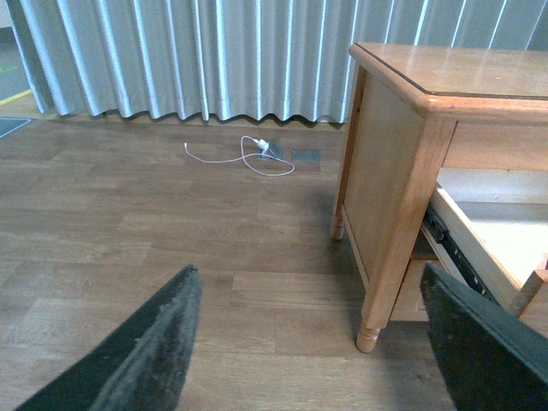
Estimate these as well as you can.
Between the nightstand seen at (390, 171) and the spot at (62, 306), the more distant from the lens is the spot at (62, 306).
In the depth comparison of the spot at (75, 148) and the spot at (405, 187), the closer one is the spot at (405, 187).
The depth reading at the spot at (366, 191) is 66.6 cm.
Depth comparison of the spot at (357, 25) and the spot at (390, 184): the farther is the spot at (357, 25).
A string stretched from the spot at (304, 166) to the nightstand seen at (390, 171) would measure 87.6 cm.
